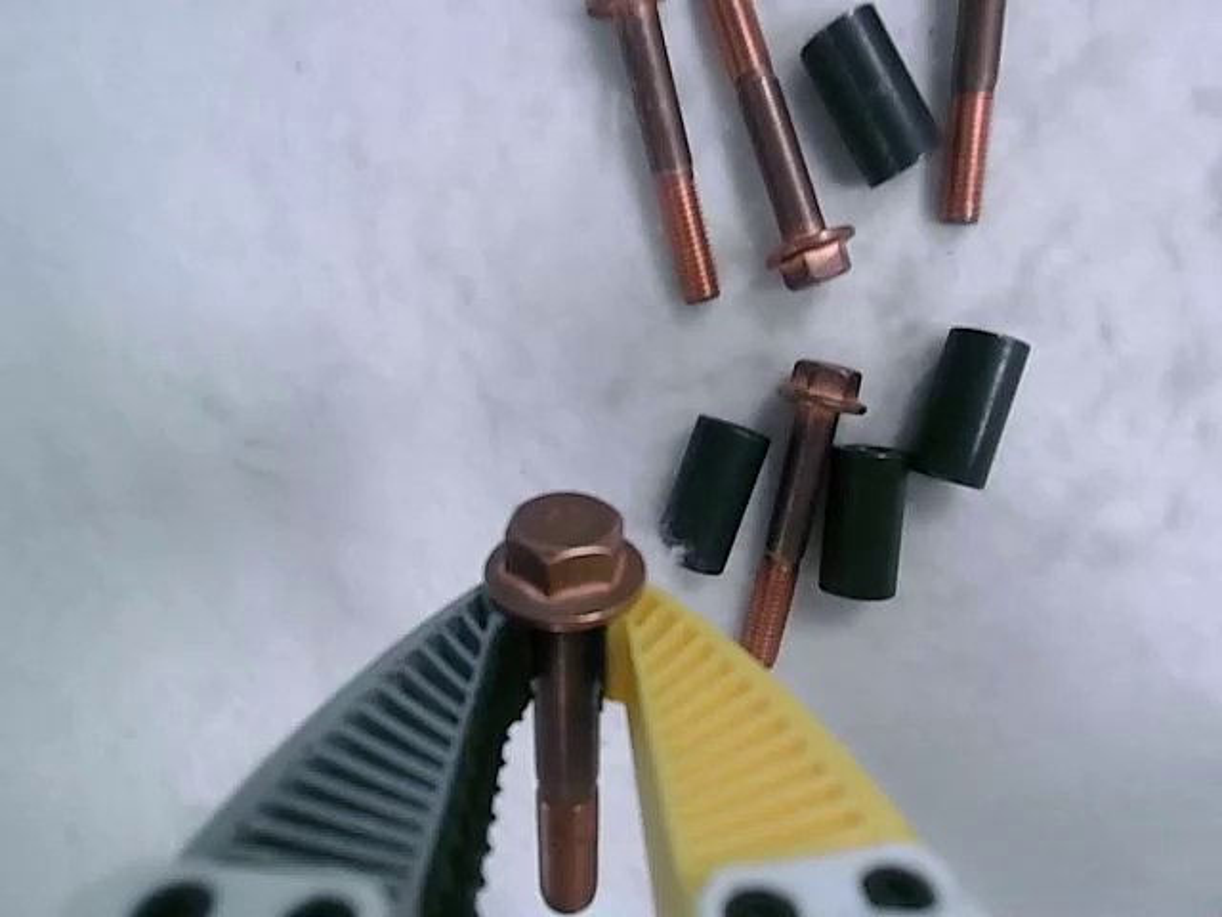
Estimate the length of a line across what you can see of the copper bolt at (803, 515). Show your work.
Actual size ≈ 6.3 cm
Edges: (787, 616), (828, 364)
Apparent size = √((828 - 787)² + (616 - 364)²) = 255 px
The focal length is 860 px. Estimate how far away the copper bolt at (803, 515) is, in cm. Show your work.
Distance from the camera = focal length × actual size / apparent size = 860 × 6.3 / 255 = 21.2 cm
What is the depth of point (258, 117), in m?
0.209
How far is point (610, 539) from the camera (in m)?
0.115
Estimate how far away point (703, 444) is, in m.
0.200
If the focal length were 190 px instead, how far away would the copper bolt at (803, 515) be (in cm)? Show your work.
Distance from the camera = focal length × actual size / apparent size = 190 × 6.3 / 255 = 4.7 cm
